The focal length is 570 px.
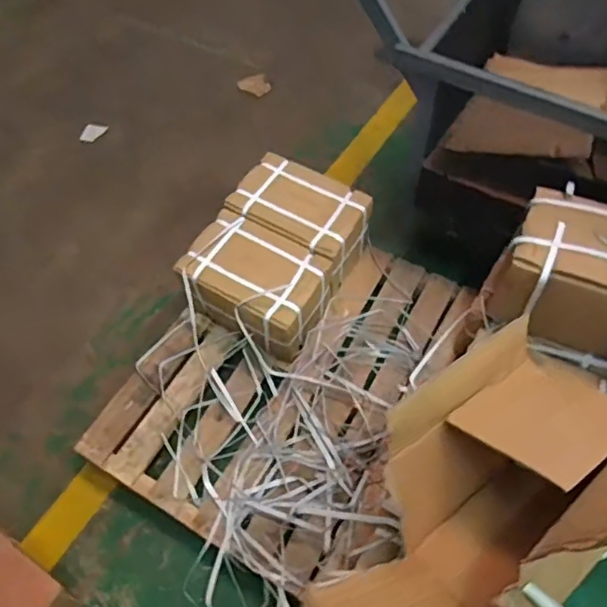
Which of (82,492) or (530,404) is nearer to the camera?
(530,404)

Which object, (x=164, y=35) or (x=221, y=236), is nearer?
(x=221, y=236)

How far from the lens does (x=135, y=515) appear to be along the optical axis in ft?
4.32

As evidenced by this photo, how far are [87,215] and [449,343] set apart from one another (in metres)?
1.19

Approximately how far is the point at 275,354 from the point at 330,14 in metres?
1.25

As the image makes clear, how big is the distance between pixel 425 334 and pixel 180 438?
0.62 m

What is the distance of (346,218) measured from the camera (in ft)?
4.48

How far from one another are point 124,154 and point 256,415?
43.66 inches

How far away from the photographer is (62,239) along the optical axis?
173.9 centimetres

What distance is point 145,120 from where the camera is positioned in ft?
6.56

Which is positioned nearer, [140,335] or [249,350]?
[249,350]

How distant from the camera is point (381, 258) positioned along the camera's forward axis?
4.985 ft

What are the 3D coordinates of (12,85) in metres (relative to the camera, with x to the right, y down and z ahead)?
(-1.048, -0.785, 2.051)

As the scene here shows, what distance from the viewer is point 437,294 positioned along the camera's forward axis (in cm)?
142.8

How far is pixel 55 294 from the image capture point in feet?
5.30

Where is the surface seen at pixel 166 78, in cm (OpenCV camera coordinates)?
(-48.7, -79.6, 201.9)

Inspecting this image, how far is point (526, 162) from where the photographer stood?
4.202 ft

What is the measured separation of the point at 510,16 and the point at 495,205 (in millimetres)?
595

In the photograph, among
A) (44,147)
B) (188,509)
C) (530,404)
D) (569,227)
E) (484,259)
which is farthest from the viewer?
(44,147)

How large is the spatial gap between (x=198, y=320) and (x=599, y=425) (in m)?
0.92

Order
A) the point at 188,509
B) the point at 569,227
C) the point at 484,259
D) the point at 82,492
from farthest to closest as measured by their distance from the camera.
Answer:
the point at 484,259 → the point at 82,492 → the point at 188,509 → the point at 569,227

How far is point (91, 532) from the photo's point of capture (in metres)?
1.31

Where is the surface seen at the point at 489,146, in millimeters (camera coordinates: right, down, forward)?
(426, -359, 1302)
